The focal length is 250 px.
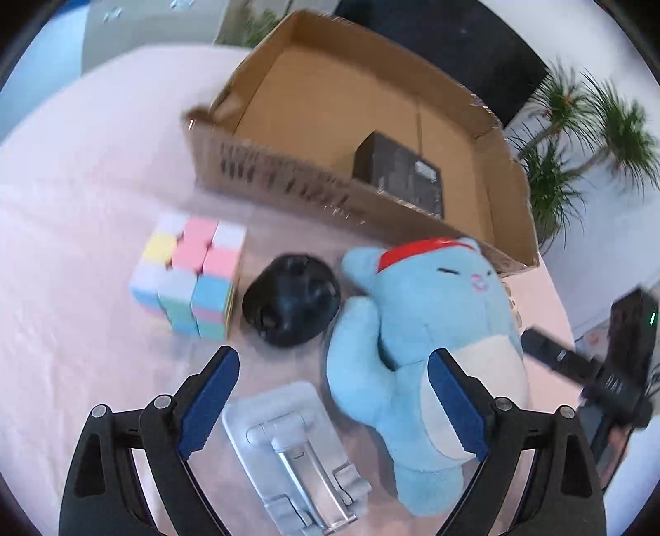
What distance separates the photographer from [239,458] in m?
0.10

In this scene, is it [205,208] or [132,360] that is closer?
[132,360]

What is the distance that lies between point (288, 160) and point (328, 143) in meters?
0.10

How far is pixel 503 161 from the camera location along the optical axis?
1.103 feet

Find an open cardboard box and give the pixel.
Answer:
(289, 173)

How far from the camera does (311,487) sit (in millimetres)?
101

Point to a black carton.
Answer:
(398,173)

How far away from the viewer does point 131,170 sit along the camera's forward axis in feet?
0.49

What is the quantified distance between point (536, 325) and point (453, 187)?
0.22 m

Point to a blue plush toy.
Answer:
(429,330)

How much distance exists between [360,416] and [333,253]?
4.45 inches

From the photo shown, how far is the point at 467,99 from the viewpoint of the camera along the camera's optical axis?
32.8 cm

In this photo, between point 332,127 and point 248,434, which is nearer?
point 248,434

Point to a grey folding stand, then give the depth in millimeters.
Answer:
[297,454], 110 millimeters

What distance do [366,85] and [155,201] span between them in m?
0.31

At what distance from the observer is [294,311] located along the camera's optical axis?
0.13m

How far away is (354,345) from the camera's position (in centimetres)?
14.5

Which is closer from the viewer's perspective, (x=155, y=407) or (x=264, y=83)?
(x=155, y=407)

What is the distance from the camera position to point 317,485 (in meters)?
0.10

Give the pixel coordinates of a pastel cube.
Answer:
[192,274]

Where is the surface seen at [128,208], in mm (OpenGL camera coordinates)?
(-147, 52, -136)

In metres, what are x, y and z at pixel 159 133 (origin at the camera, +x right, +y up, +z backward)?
(-0.171, 0.145, -0.180)
